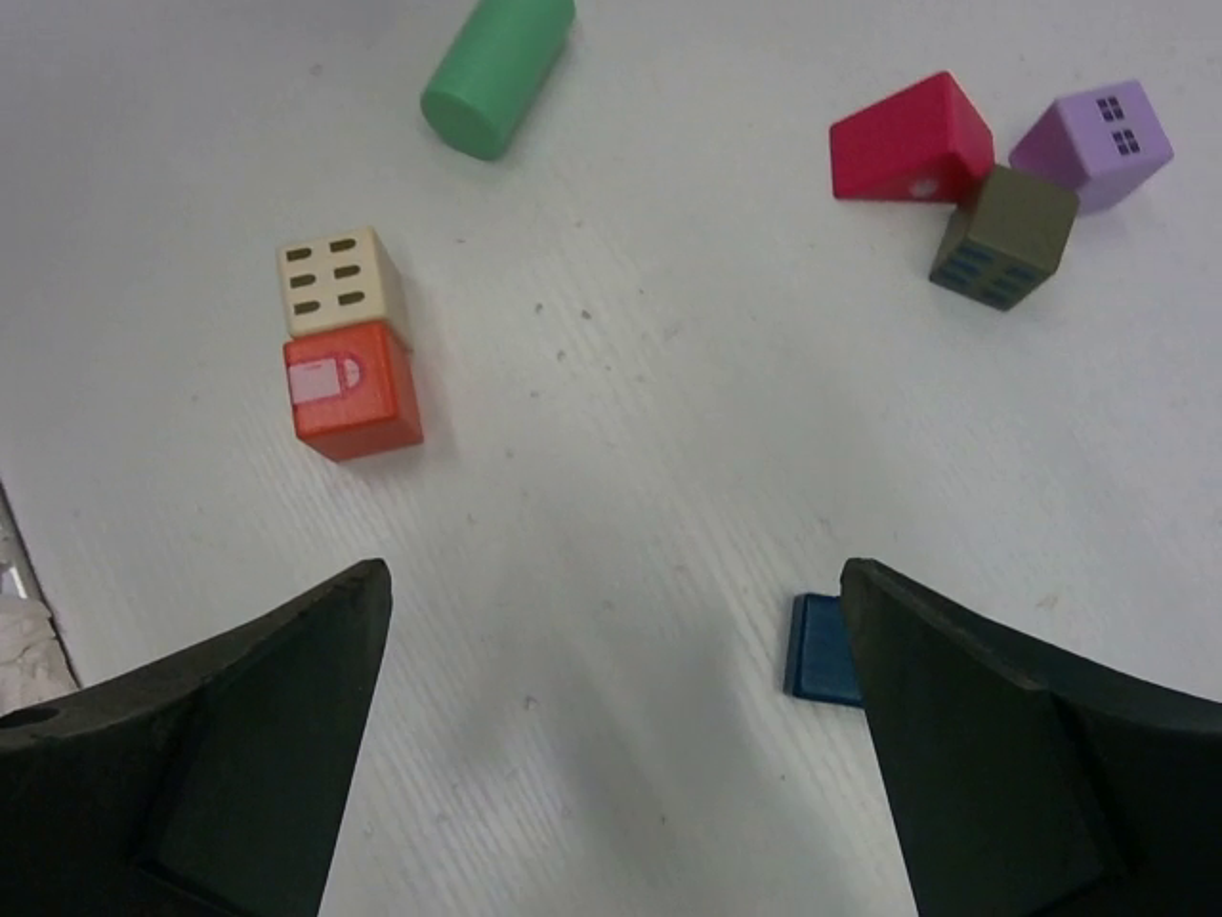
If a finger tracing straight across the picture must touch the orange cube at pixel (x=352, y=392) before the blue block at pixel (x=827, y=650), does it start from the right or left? Left
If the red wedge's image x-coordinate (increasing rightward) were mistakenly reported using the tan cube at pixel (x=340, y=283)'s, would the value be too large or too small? Too small
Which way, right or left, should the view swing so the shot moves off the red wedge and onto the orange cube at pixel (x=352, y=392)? Left
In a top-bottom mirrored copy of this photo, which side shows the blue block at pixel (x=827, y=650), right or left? Right
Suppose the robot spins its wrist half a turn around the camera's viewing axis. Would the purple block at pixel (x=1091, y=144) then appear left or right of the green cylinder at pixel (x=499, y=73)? Left
